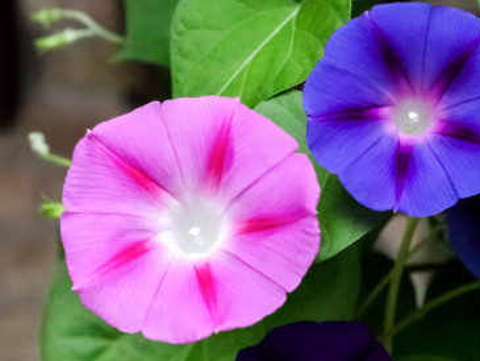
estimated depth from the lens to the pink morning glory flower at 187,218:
0.28 m
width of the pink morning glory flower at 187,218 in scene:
0.06 m
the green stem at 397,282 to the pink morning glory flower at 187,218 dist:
0.07 m
